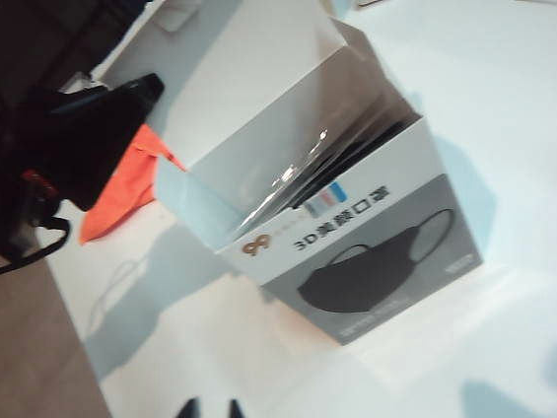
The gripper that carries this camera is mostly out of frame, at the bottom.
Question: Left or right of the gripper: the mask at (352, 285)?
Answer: right

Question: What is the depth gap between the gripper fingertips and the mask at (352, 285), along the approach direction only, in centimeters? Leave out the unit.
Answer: 16.5

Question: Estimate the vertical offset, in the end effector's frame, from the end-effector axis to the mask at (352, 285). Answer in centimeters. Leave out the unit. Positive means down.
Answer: 9.4

